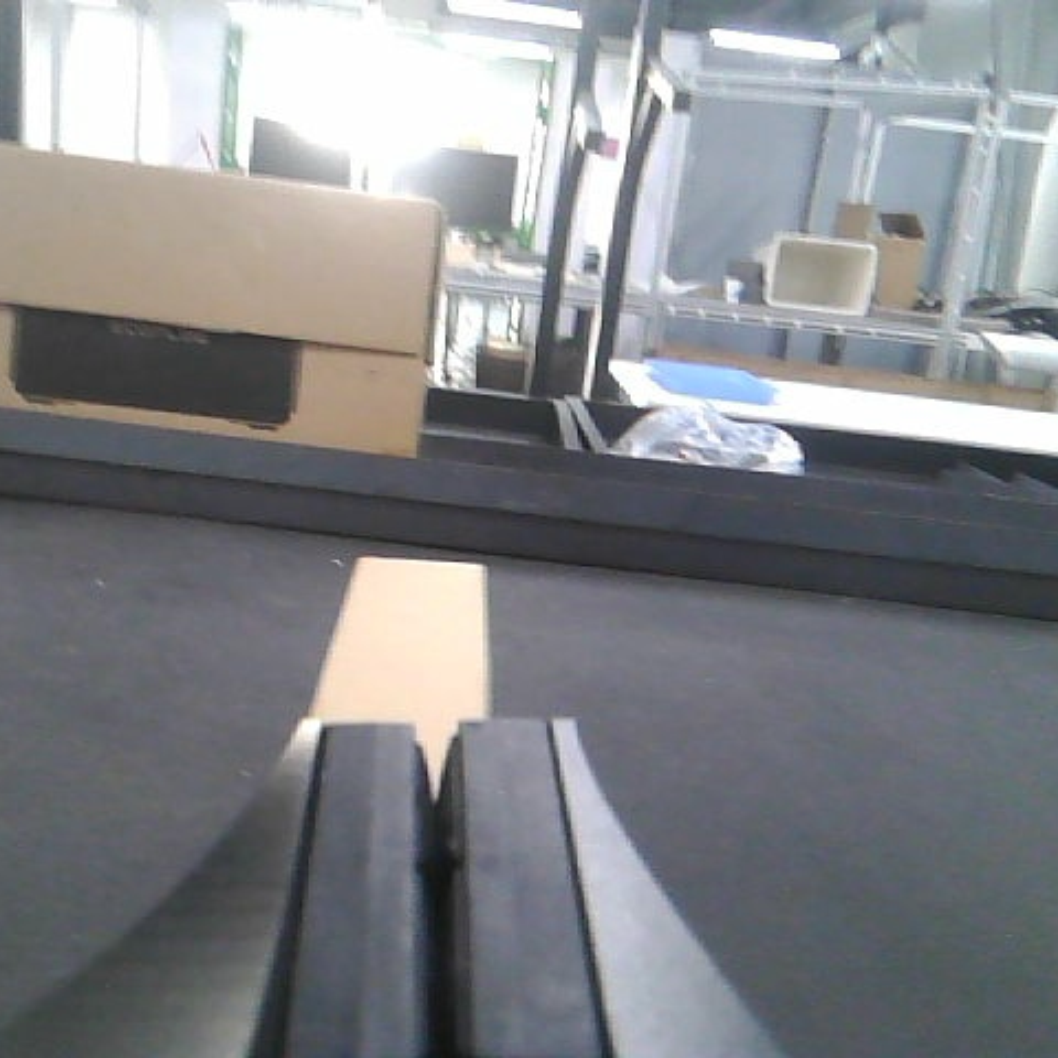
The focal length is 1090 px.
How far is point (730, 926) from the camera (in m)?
0.490
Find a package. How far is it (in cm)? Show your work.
Pixel: (408, 642)
Endpoints: (331, 637), (491, 687)
Apparent size = √((491 - 331)² + (687 - 637)²) = 168 px
Real size ≈ 5.9 cm
Distance = focal length · real size / apparent size = 1090 · 5.9 / 168 = 38.3 cm
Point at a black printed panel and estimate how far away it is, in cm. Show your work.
Pixel: (155, 371)
Endpoints: (14, 352), (297, 383)
Apparent size = √((297 - 14)² + (383 - 352)²) = 285 px
Real size ≈ 24.7 cm
Distance = focal length · real size / apparent size = 1090 · 24.7 / 285 = 94.5 cm
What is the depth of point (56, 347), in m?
0.954
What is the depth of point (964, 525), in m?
0.947
